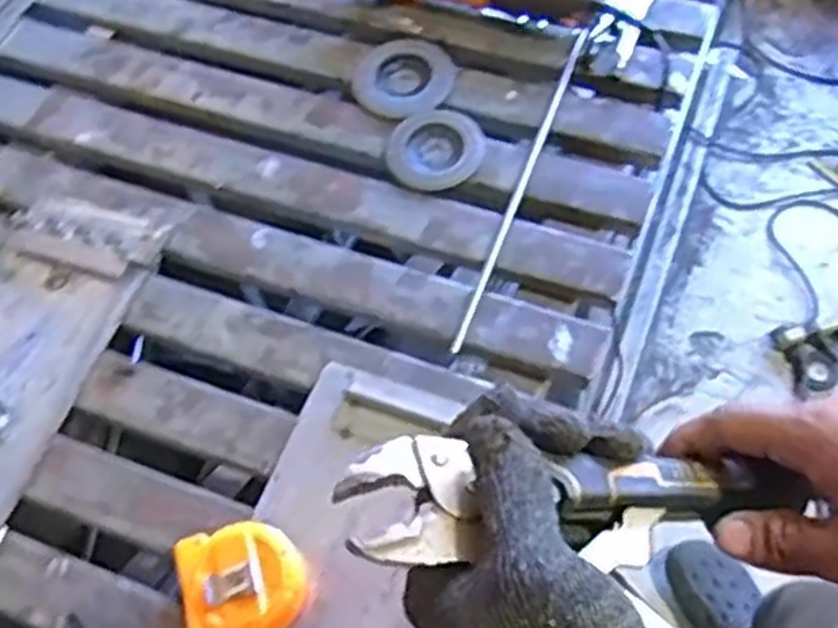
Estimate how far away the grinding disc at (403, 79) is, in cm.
86.0
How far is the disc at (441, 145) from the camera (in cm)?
82.2
